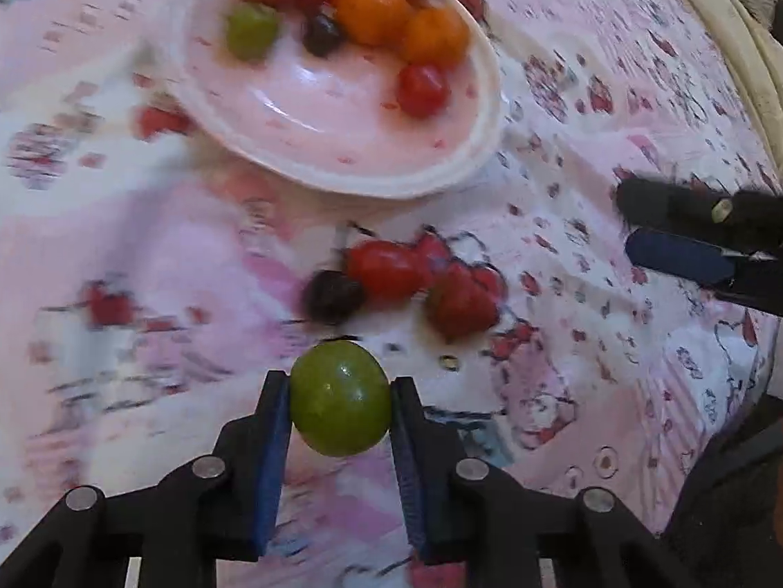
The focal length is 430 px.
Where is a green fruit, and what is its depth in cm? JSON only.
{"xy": [341, 397], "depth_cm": 10.8}
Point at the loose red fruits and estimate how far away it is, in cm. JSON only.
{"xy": [409, 279], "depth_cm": 18.1}
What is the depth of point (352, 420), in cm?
10.8
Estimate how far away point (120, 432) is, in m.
0.141
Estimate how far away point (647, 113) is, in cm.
28.0
